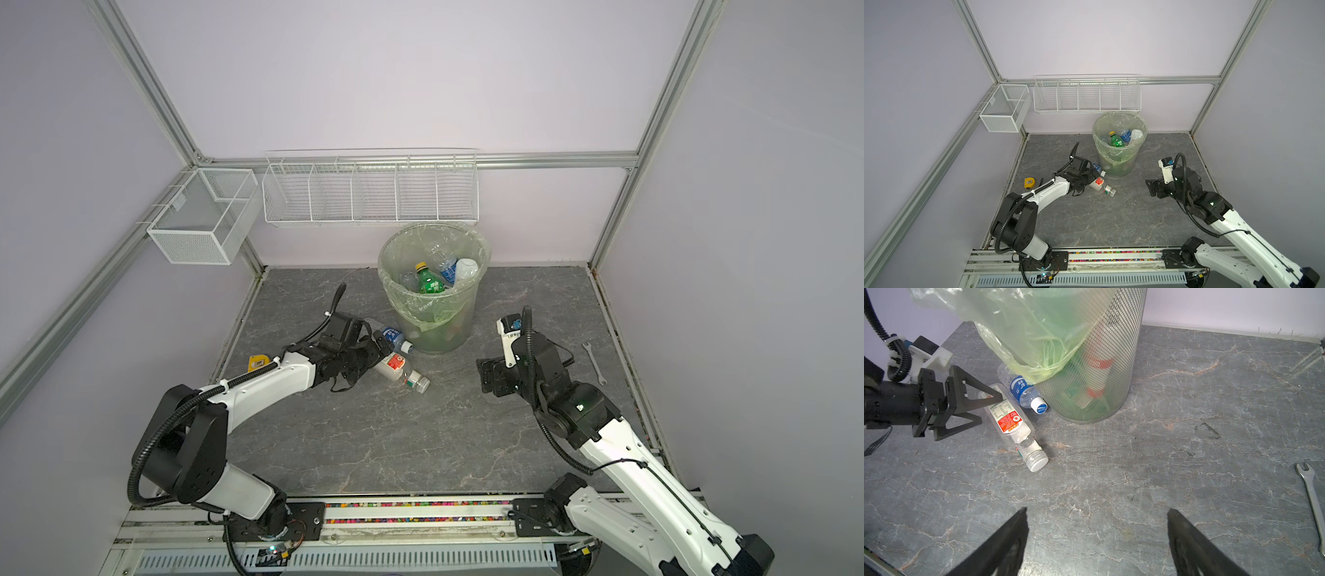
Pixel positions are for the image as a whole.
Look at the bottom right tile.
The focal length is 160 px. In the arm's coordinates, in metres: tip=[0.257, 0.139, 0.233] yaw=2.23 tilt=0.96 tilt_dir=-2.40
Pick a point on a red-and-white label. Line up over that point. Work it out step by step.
Red-and-white label: pixel (1011, 422)
Where the gripper would land: (1113, 521)
Error right in the picture ≈ -0.196 m
Error up in the picture ≈ 0.162 m
Picture right, in the arm's axes = (cos(yaw), sin(yaw)) = (cos(2.23), sin(2.23)) = (-0.612, 0.790)
Picture up, in the arm's axes = (-sin(yaw), cos(yaw)) = (-0.790, -0.612)
Move = error right × picture right + error up × picture up = -0.196 × (-0.612, 0.790) + 0.162 × (-0.790, -0.612) = (-0.008, -0.254) m
Target = tip + move = (0.257, 0.139) + (-0.008, -0.254) = (0.249, -0.115) m
Length of the move = √((-0.008)² + (-0.254)²) = 0.254 m
Lined up before moving (within 0.02 m)? 0.254 ≥ 0.02, so no
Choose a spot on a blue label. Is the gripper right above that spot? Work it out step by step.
Blue label: pixel (1025, 392)
Where the gripper would land: (1113, 521)
Error right in the picture ≈ -0.184 m
Error up in the picture ≈ 0.235 m
Picture right, in the arm's axes = (cos(yaw), sin(yaw)) = (cos(2.23), sin(2.23)) = (-0.612, 0.790)
Picture up, in the arm's axes = (-sin(yaw), cos(yaw)) = (-0.790, -0.612)
Move = error right × picture right + error up × picture up = -0.184 × (-0.612, 0.790) + 0.235 × (-0.790, -0.612) = (-0.073, -0.289) m
Target = tip + move = (0.257, 0.139) + (-0.073, -0.289) = (0.184, -0.150) m
Length of the move = √((-0.073)² + (-0.289)²) = 0.298 m
Lined up (within 0.02 m)? 0.298 ≥ 0.02, so no
